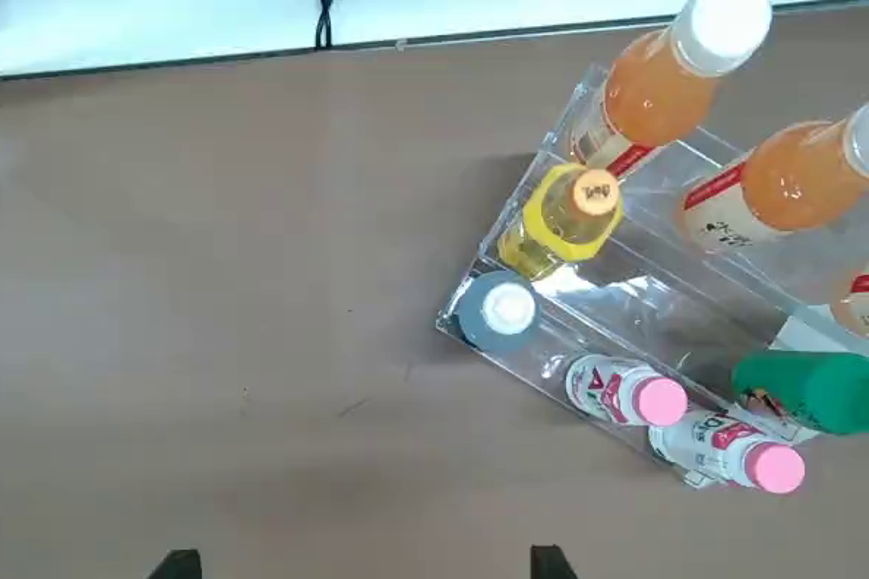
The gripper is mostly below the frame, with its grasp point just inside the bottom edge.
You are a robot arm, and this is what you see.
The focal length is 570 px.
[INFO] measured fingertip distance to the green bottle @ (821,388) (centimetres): 43.1
